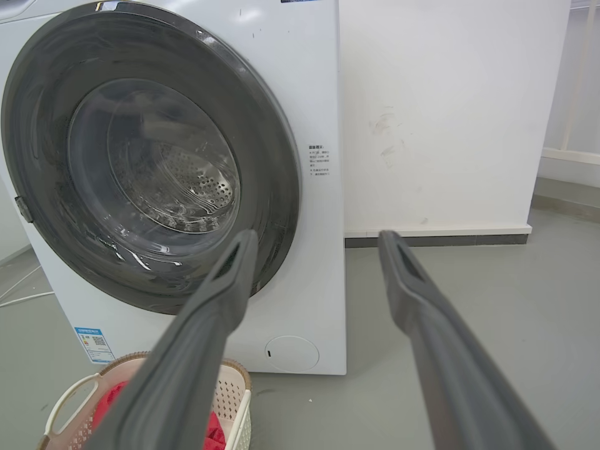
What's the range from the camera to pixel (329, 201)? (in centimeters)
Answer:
48.9
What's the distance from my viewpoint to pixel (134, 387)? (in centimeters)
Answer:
6.3
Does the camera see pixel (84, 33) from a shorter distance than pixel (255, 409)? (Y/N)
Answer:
Y
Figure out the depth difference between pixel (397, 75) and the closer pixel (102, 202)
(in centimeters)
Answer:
34.4
